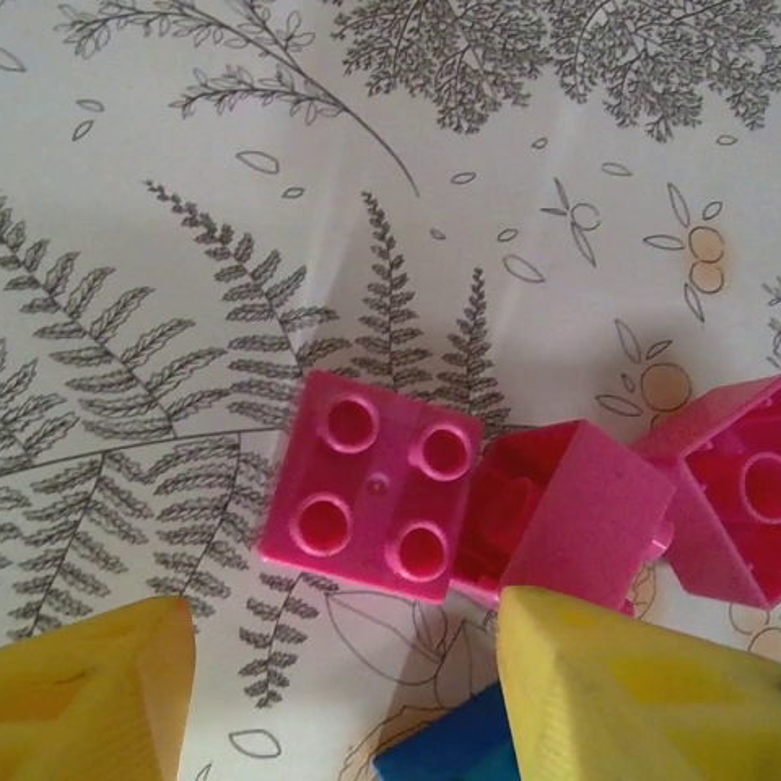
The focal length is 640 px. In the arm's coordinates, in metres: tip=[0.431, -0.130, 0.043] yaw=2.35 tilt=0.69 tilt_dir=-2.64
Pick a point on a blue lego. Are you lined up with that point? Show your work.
Blue lego: pixel (449, 750)
Spot straight below the gripper: (316, 604)
Error right in the picture ≈ 0.022 m
Error up in the picture ≈ -0.025 m
Picture right, in the arm's axes = (cos(yaw), sin(yaw)) = (cos(2.35), sin(2.35)) = (-0.703, 0.711)
Picture up, in the arm's axes = (-sin(yaw), cos(yaw)) = (-0.711, -0.703)
Move = error right × picture right + error up × picture up = 0.022 × (-0.703, 0.711) + (-0.025) × (-0.711, -0.703) = (0.002, 0.033) m
New position = tip + move = (0.431, -0.130) + (0.002, 0.033) = (0.433, -0.097) m
Distance to move = √(0.002² + 0.033²) = 0.033 m
Lined up (within 0.02 m)? 0.033 ≥ 0.02, so no
